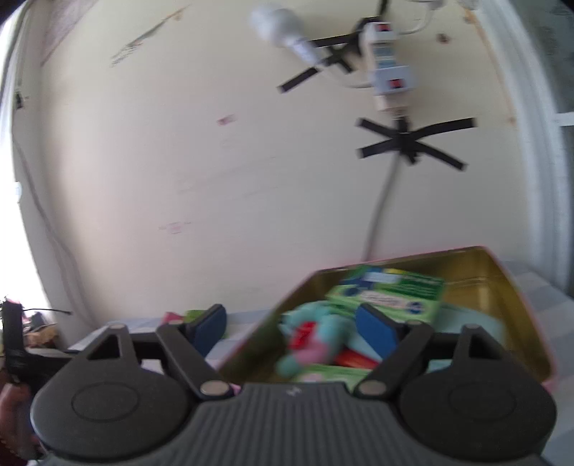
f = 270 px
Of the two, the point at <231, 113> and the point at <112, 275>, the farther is the point at <112, 275>.
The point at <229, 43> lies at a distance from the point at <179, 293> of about 22 inches.
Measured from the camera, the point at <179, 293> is 23 inches away.
